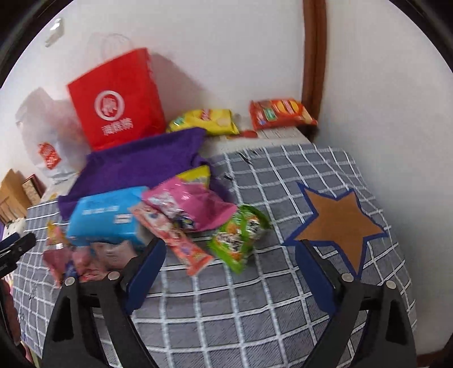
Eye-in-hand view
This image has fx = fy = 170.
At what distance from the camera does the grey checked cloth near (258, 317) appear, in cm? 15.4
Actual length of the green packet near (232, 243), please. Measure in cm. 7.5
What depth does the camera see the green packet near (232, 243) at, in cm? 19.6
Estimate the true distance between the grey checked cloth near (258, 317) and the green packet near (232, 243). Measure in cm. 9.4
